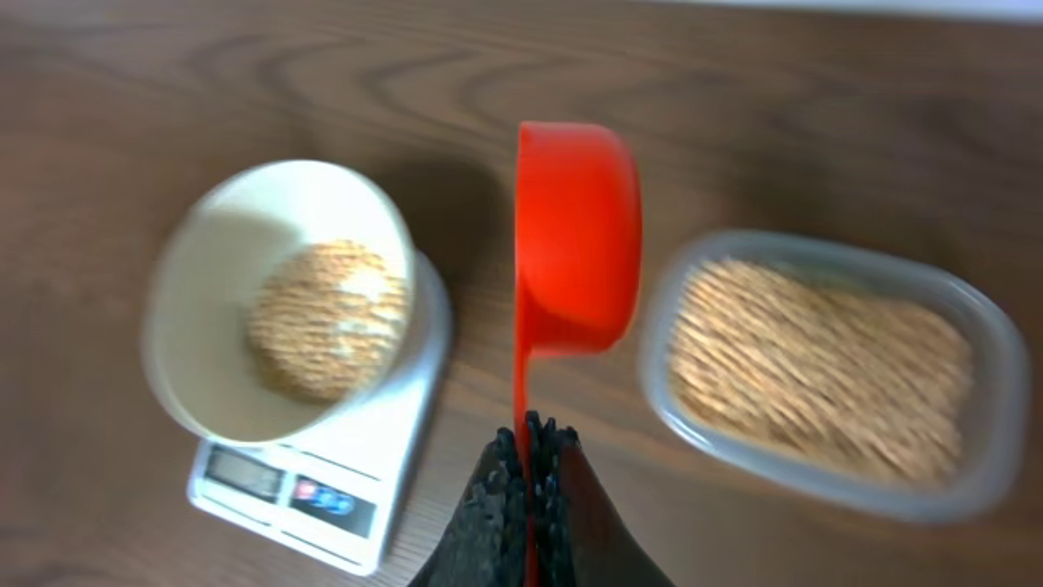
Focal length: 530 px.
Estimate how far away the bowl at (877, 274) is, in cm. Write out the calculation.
Physical span ≈ 12.4 cm
Opposite edges: (807, 493), (868, 251)
Span in the image = √((868 − 807)² + (493 − 251)²) = 250 px
Depth = focal length × physical span / span in the image = 530 × 12.4 / 250 = 26.3 cm
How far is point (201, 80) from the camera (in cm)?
50.8
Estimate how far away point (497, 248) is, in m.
0.389
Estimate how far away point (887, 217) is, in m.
0.336
